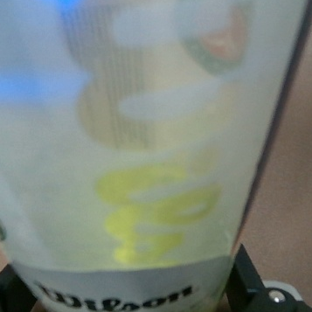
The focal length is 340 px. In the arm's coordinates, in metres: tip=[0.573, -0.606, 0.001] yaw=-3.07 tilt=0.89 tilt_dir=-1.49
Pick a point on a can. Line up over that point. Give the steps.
Can: pixel (128, 144)
Going straight down, the gripper lands at: (135, 268)
Offset right in the picture ≈ 0.008 m (as if seen from straight overhead; perspective puts the point's pixel left of the landing spot)
Offset up in the picture ≈ -0.033 m (as if seen from straight overhead; perspective puts the point's pixel above the landing spot)
Picture right, in the arm's axes = (cos(yaw), sin(yaw)) = (cos(-3.07), sin(-3.07)) = (-0.997, -0.072)
Picture up, in the arm's axes = (-sin(yaw), cos(yaw)) = (0.072, -0.997)
Move = offset right · picture right + offset up · picture up = 0.008 · (-0.997, -0.072) + (-0.033) · (0.072, -0.997) = (-0.010, 0.032) m
Target = tip + move = (0.573, -0.606) + (-0.010, 0.032) = (0.563, -0.574) m
Distance to move = √((-0.010)² + 0.032²) = 0.034 m
Lined up to begin with (within 0.02 m)? 0.034 ≥ 0.02, so no
